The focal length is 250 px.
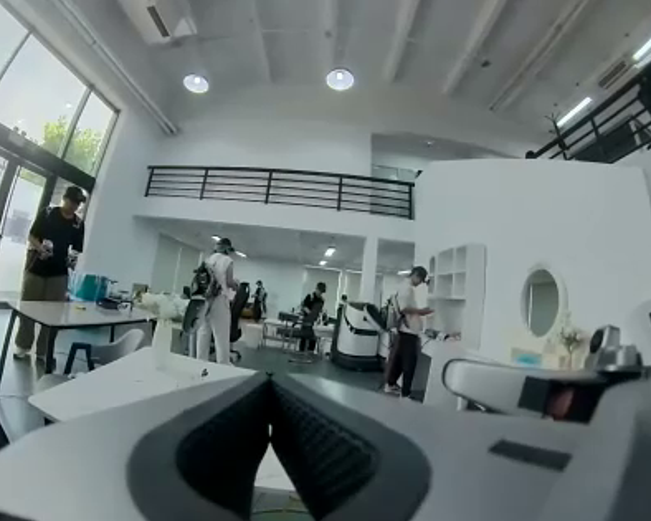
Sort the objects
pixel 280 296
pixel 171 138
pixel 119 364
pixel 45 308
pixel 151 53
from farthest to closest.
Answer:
1. pixel 280 296
2. pixel 171 138
3. pixel 151 53
4. pixel 45 308
5. pixel 119 364

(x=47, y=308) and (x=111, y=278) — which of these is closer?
(x=47, y=308)

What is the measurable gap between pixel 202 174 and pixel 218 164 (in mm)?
434

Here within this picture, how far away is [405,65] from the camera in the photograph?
471.4 cm

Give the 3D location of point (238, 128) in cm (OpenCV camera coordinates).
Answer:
(-186.3, -304.0, 498.7)

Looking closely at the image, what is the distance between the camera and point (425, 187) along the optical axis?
177.13 inches

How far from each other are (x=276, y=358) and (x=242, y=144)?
441.8 cm

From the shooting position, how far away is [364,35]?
157.04 inches

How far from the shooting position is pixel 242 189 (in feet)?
15.846

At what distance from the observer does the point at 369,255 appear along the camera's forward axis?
4657mm

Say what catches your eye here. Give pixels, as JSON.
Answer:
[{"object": "hall", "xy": [53, 257]}]

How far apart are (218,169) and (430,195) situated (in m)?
4.204

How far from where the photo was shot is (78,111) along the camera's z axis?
260.8cm

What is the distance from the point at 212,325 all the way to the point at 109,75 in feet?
16.588

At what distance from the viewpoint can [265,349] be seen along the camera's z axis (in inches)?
159.52

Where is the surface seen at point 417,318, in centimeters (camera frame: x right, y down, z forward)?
(110.1, 68.2, 298.6)

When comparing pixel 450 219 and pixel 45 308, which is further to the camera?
pixel 450 219

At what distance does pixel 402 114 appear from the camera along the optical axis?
5249 mm
